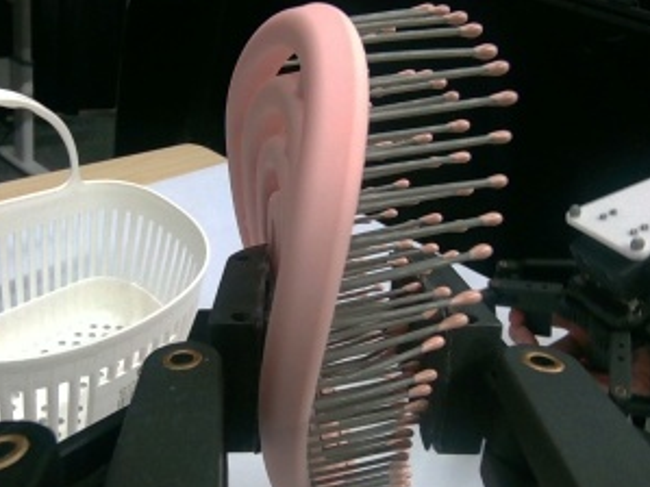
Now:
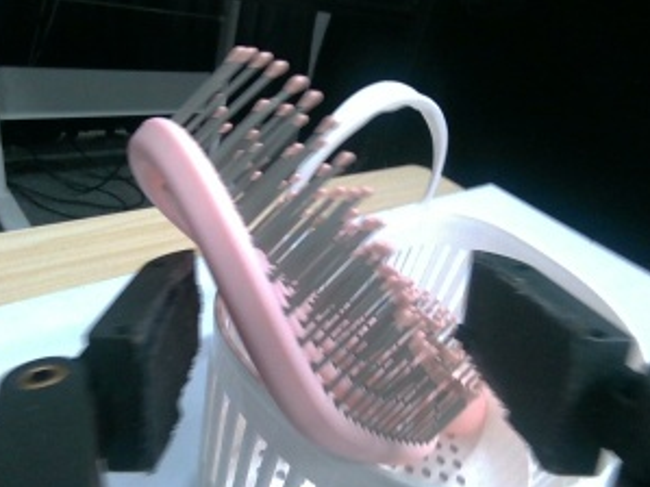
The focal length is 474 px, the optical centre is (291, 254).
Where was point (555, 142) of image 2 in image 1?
hidden
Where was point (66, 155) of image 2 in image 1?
out of view
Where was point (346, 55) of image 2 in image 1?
[153, 36]
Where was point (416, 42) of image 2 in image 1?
[216, 23]
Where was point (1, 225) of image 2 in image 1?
out of view
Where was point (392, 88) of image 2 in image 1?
out of view
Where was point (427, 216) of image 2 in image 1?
[82, 187]
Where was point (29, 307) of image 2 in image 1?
out of view
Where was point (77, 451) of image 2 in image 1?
on the gripper
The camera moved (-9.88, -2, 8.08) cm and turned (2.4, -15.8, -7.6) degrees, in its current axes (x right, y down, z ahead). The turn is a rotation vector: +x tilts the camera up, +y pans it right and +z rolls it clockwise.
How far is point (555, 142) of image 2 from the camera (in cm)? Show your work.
In image 1: hidden, so can't triangulate
Estimated depth ~ 121.8 cm
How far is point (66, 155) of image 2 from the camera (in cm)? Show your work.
In image 1: out of view, so can't triangulate
Estimated depth ~ 177.6 cm
